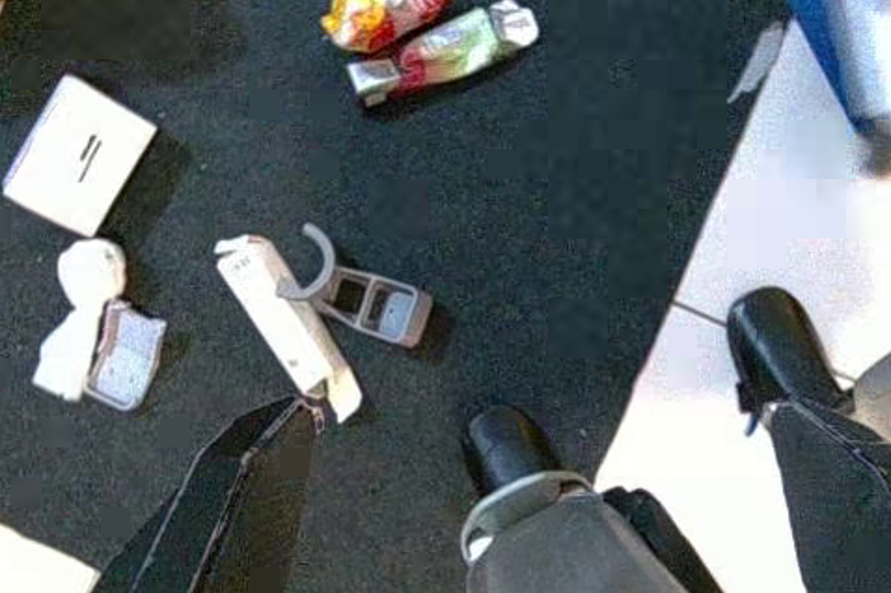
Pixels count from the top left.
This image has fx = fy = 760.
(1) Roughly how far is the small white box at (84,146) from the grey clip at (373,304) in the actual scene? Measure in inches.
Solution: 9.9 inches
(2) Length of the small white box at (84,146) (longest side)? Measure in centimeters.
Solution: 10.5 centimeters
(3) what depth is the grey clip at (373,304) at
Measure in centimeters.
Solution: 61.3 centimeters
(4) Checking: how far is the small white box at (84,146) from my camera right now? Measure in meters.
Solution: 0.577 meters
